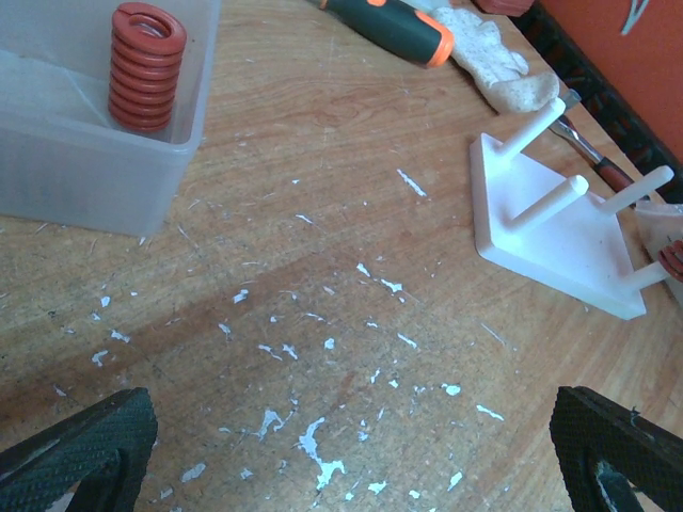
What lateral offset separates the screwdriver at <397, 27> from the gripper's fingertips?
[a] 0.04 m right
[b] 0.04 m left
a
What lateral offset separates the red spring at <147, 37> from the gripper's fingertips?
[a] 0.09 m right
[b] 0.09 m left
b
What lateral offset separates the translucent bin at <75, 170> from the gripper's fingertips?
[a] 0.09 m left
[b] 0.09 m right
a
How far must the end effector move forward until its tips are level with the translucent bin at <75, 170>?
[a] 0.04 m
[b] 0.07 m
b
